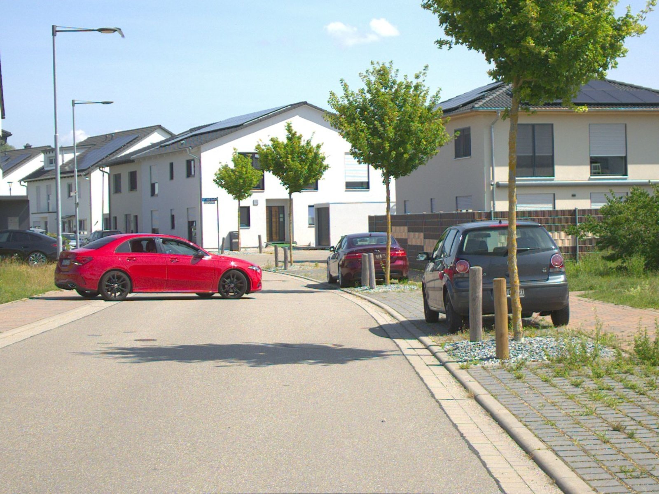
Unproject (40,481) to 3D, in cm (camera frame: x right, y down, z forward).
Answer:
(-169, 136, 824)

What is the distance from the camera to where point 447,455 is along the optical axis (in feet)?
30.3

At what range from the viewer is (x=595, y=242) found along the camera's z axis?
38914 mm

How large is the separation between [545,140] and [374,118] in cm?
2169

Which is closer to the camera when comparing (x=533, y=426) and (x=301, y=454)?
(x=301, y=454)

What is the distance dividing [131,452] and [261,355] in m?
6.80

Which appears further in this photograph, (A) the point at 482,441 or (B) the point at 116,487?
(A) the point at 482,441

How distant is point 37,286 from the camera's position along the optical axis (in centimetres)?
3251

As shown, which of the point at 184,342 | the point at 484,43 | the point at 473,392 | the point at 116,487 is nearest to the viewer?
the point at 116,487

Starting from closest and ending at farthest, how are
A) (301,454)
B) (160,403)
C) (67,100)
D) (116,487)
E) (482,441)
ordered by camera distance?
(116,487) → (301,454) → (482,441) → (160,403) → (67,100)

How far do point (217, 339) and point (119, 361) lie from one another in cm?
327

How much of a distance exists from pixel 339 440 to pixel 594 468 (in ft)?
6.88

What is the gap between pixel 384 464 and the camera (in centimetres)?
901

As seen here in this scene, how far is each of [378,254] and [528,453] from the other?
26.5 m

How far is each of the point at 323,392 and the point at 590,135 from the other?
4484 cm

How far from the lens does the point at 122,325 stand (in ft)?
69.3

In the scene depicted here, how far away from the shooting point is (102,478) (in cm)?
841

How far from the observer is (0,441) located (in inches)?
383

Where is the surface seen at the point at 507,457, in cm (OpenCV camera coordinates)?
(115, 135, 912)

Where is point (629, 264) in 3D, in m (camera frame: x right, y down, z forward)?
(7.32, 0.43, 34.45)

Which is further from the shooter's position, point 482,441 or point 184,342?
point 184,342

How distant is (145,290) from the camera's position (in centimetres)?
2964

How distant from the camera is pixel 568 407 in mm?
11229
